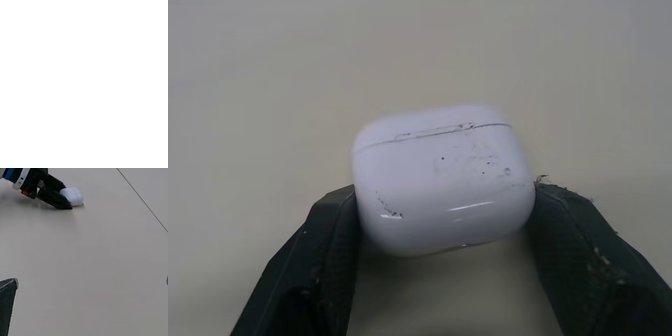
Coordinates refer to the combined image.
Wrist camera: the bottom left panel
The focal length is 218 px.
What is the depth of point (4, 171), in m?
0.393
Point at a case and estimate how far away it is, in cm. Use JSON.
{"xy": [73, 195], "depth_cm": 45.1}
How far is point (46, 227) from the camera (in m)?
0.398
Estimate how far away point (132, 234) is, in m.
0.422
